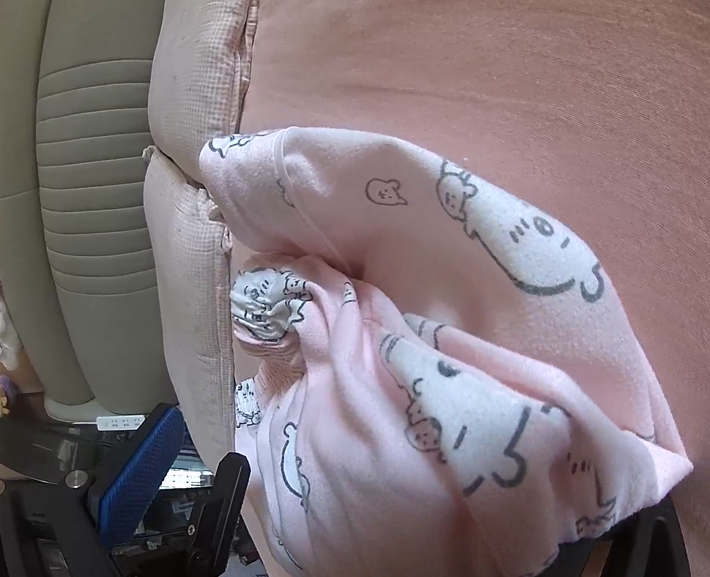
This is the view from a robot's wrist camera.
What's the range from the camera to the spot at (360, 316)? Measure in centimeters.
Answer:
11.1 cm
Quick one: the spot at (408, 400) nearer the lens than the spot at (173, 263)?
Answer:
yes
Checking: how far is the spot at (408, 400) from the spot at (251, 67)? Measure in centimeters.
Answer:
27.3 cm
Report the depth value at the spot at (251, 67). Measure in centimeters.
Answer:
22.7 cm
What is the Euclidean distance between the spot at (174, 33) and the spot at (173, 263)? Measure in centimeters.
Answer:
30.3 cm
How far from the camera would you say the spot at (174, 33) is? Measure in centimeters.
Answer:
29.1 cm
Depth to the spot at (113, 152), please. Measure in centimeters.
Answer:
52.1 cm
